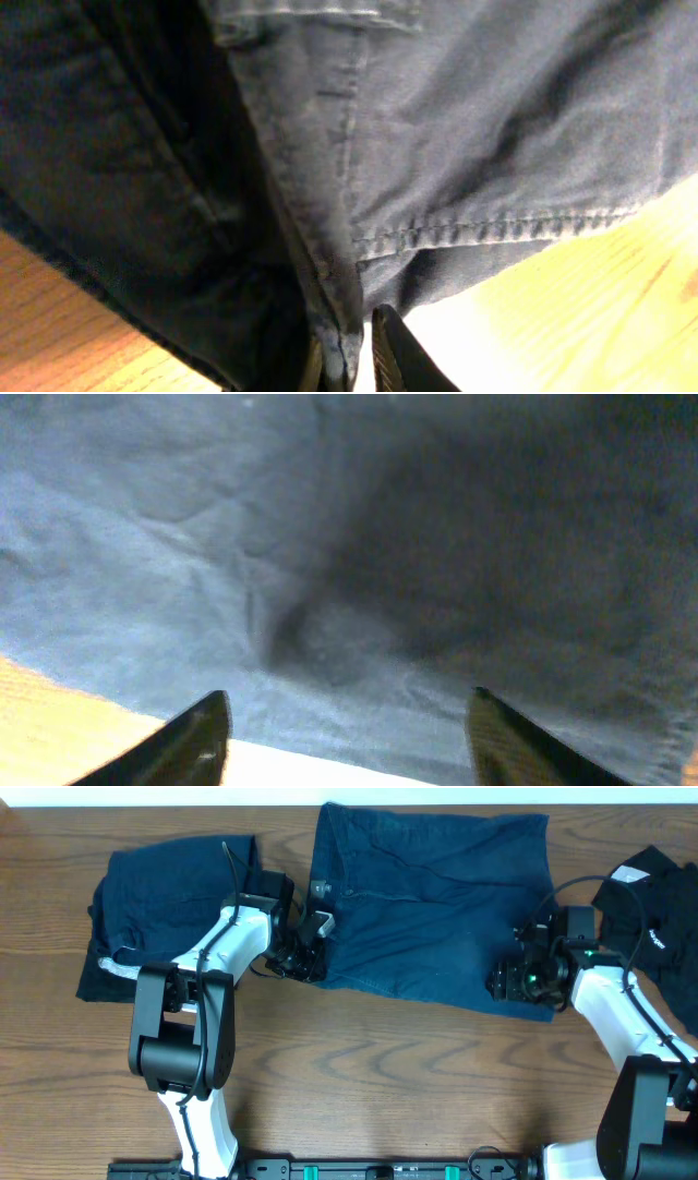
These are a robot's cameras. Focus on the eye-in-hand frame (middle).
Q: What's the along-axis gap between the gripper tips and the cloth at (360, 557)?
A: Something like 51 mm.
